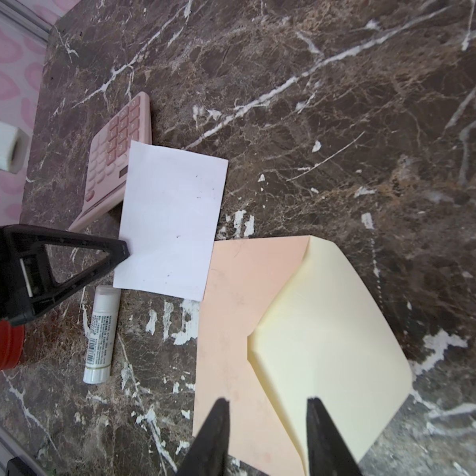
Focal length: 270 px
Starting at the camera, which would the arm touch after the shorter straight move, the pink calculator or the peach envelope? Answer: The peach envelope
To set a cup down as far from the pink calculator as possible, which side of the image should it go on, right or left? Answer: Right
Would the left-right distance between the peach envelope and the pink calculator start shrinking if the peach envelope rolled toward the right of the picture? Answer: No
